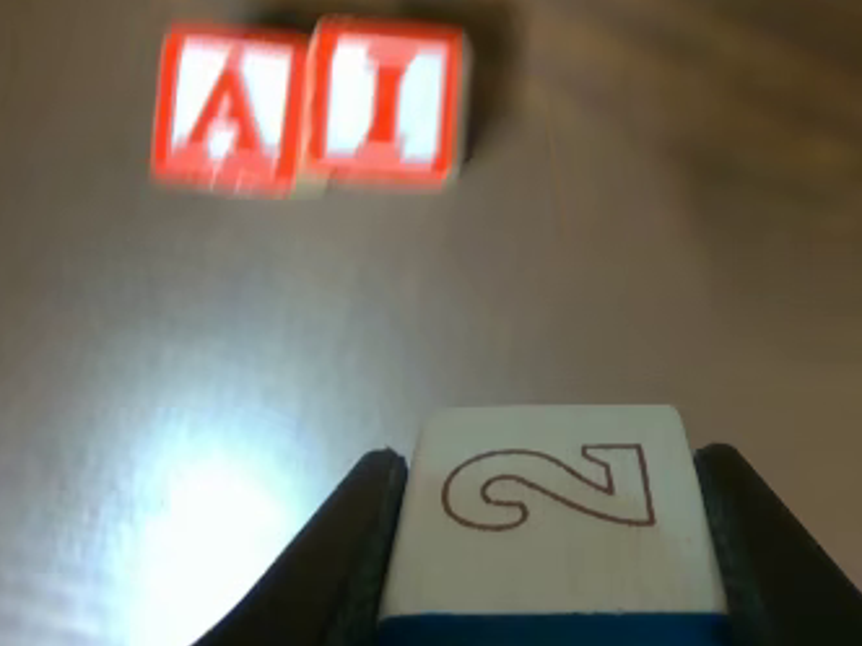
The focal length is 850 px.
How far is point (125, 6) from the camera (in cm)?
19.7
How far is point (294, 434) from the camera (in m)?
0.202
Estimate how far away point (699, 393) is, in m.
0.204
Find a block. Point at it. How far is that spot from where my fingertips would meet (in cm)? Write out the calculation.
Where the fingertips would meet: pixel (535, 515), depth ≈ 9.5 cm
Block: pixel (554, 569), depth ≈ 7.2 cm
Ahead = object depth - fingertip depth = 7.2 - 9.5 = -2.3 cm
Right of the fingertips ≈ 0.2 cm
Down from the fingertips ≈ -0.4 cm
Total distance = √(ahead² + right² + down²) = √((-2.3)² + 0.2² + (-0.4)²) = 2.3 cm
